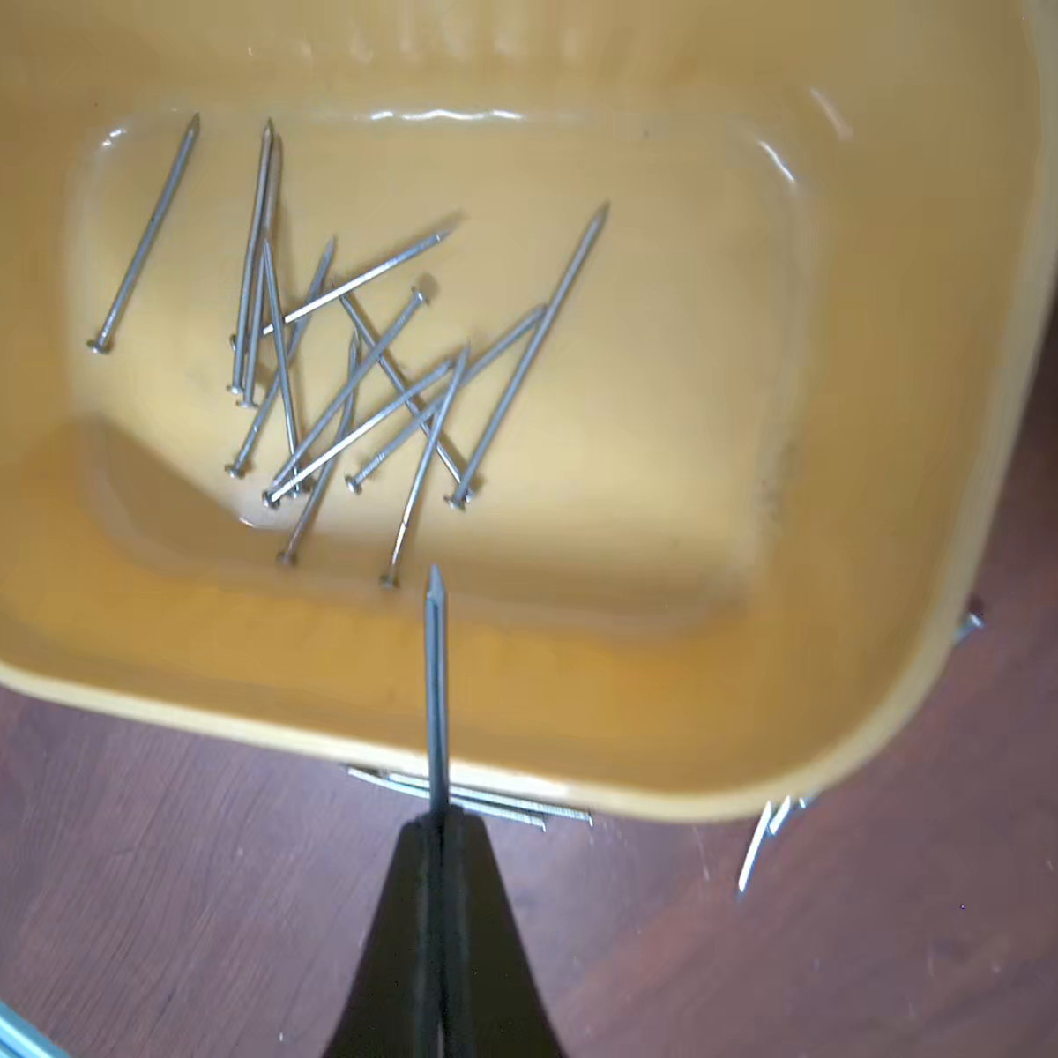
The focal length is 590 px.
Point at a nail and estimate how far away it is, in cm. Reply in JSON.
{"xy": [98, 343], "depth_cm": 19.7}
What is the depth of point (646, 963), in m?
0.216
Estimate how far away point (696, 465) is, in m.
0.176
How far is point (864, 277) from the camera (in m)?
0.143
